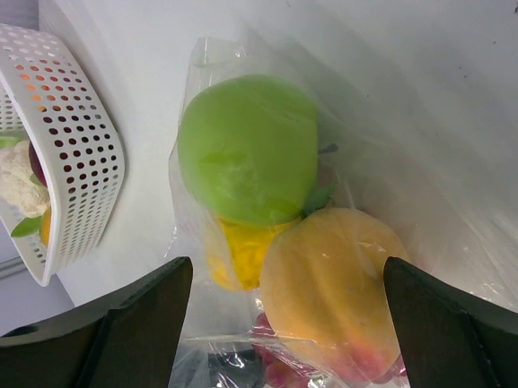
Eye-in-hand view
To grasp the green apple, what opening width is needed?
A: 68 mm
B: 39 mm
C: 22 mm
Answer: A
